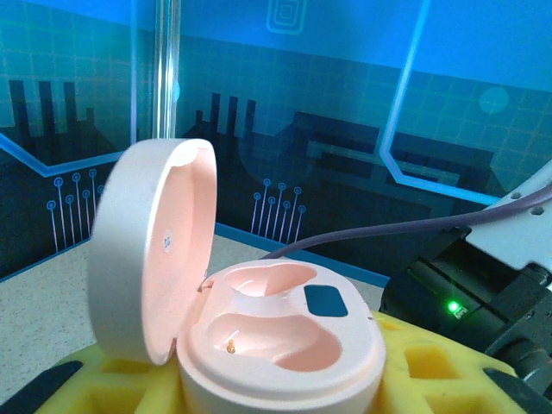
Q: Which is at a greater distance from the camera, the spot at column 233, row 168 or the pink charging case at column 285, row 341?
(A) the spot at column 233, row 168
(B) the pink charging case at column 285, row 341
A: A
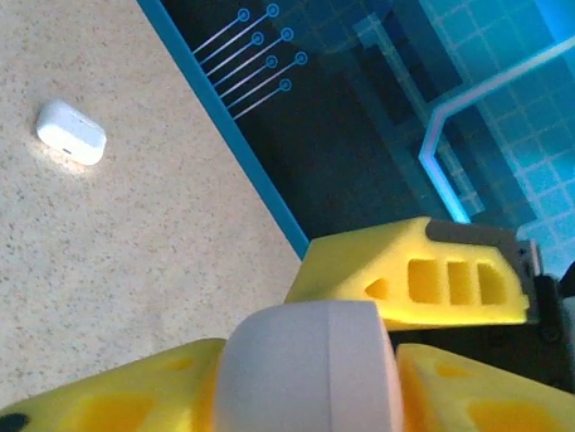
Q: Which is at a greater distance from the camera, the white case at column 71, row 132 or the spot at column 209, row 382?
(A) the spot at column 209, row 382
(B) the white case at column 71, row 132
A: B
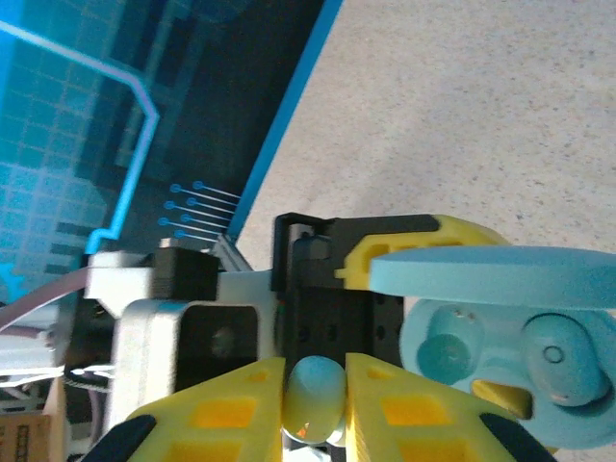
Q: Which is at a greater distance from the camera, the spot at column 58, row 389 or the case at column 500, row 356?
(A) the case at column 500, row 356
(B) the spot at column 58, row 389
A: B
